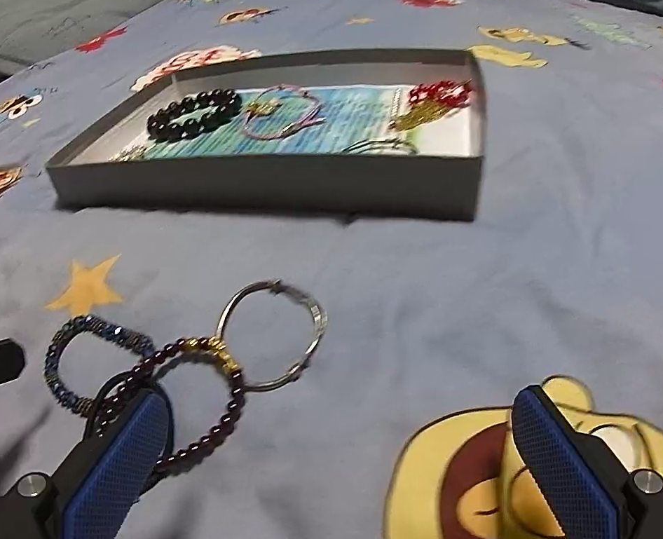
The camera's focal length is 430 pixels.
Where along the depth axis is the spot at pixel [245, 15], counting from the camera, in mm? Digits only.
691
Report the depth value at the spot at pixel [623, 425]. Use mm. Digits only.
120
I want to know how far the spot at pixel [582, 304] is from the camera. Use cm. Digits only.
15.4
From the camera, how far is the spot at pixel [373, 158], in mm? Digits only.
193
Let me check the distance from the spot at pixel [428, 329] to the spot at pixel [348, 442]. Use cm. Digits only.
5.2
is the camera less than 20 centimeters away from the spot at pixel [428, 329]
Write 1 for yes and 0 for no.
1
